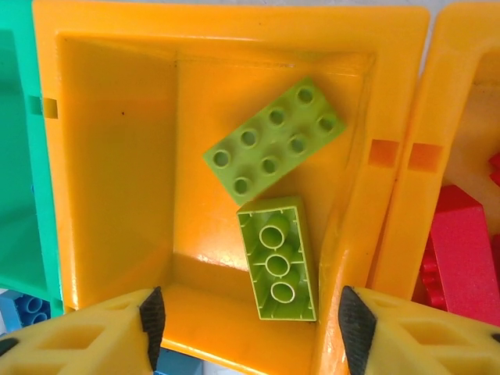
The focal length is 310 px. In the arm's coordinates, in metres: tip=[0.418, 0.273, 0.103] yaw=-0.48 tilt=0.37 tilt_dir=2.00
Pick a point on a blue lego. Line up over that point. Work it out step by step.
Blue lego: pixel (23, 310)
Spot straight below the gripper: (288, 230)
Offset right in the image ≈ -0.261 m
Offset up in the image ≈ -0.125 m
Image right, in the arm's axes = (cos(yaw), sin(yaw)) = (cos(-0.48), sin(-0.48)) = (0.887, -0.462)
Image up, in the arm's axes = (-sin(yaw), cos(yaw)) = (0.462, 0.887)
Move = offset right × image right + offset up × image up = -0.261 × (0.887, -0.462) + (-0.125) × (0.462, 0.887) = (-0.289, 0.010) m
Target = tip + move = (0.418, 0.273) + (-0.289, 0.010) = (0.129, 0.283) m
Distance to move = √((-0.289)² + 0.010²) = 0.289 m
Lined up already (within 0.02 m)? 0.289 ≥ 0.02, so no
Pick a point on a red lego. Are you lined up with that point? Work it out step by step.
Red lego: pixel (457, 269)
Spot straight below the gripper: (288, 230)
Offset right in the image ≈ 0.071 m
Offset up in the image ≈ -0.006 m
Image right, in the arm's axes = (cos(yaw), sin(yaw)) = (cos(-0.48), sin(-0.48)) = (0.887, -0.462)
Image up, in the arm's axes = (-sin(yaw), cos(yaw)) = (0.462, 0.887)
Move = offset right × image right + offset up × image up = 0.071 × (0.887, -0.462) + (-0.006) × (0.462, 0.887) = (0.060, -0.038) m
Target = tip + move = (0.418, 0.273) + (0.060, -0.038) = (0.478, 0.235) m
Distance to move = √(0.060² + (-0.038)²) = 0.071 m
Lined up (within 0.02 m)? 0.071 ≥ 0.02, so no
